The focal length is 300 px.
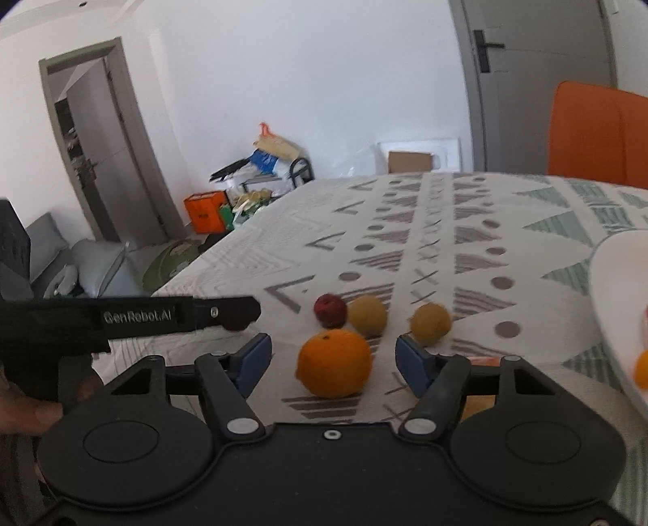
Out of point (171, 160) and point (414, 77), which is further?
point (171, 160)

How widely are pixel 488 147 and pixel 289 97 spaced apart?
119.4cm

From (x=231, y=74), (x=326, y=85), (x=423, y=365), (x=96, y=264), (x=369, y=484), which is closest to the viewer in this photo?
(x=369, y=484)

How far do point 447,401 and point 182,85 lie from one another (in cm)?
258.8

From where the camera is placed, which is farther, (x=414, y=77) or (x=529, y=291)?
(x=414, y=77)

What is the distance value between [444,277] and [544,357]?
103 mm

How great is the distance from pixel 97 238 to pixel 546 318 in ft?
8.213

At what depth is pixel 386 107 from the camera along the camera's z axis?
4.811 ft

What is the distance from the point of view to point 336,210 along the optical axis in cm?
39.0

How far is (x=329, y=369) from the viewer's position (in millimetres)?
153

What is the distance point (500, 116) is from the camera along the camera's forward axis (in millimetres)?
1220

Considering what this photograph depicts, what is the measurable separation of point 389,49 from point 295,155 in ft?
2.769

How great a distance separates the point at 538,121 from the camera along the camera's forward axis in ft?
3.724

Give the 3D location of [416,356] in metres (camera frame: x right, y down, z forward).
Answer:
(0.032, 0.034, 0.108)

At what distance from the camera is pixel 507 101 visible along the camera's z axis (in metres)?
1.159

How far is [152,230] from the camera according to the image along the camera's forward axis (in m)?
2.519

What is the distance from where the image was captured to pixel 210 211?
7.497ft

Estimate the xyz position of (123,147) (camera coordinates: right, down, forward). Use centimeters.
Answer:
(-184.8, -106.0, 205.4)

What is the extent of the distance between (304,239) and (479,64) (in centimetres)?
144.9

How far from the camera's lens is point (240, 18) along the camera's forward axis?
1377mm

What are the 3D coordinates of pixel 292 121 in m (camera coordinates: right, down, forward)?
(-0.250, -0.918, 1.731)

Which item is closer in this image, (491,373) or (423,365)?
(491,373)

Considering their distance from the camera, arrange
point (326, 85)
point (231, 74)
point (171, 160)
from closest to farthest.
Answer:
point (326, 85) → point (231, 74) → point (171, 160)
